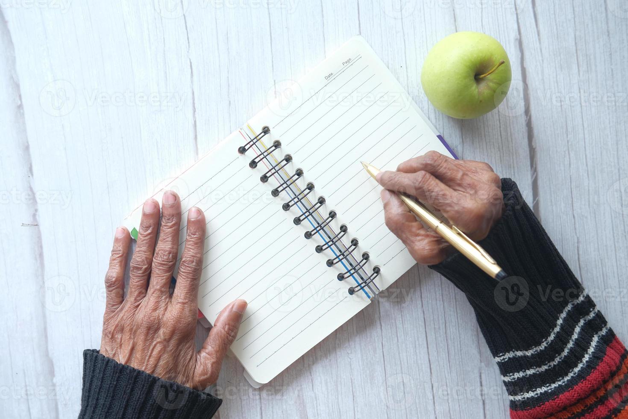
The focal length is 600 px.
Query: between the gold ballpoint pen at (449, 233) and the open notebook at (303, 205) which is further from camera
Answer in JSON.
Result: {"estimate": "open notebook"}
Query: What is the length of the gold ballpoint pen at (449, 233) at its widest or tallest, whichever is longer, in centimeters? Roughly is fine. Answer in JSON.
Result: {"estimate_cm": 14}
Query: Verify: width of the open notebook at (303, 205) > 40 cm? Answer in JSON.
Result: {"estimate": false}
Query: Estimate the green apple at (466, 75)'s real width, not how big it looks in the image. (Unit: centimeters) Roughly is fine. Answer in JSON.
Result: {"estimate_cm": 7}
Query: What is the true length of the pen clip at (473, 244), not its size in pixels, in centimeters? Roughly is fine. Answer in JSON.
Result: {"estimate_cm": 4}
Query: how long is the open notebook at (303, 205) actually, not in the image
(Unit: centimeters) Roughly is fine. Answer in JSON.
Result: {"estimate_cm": 29}
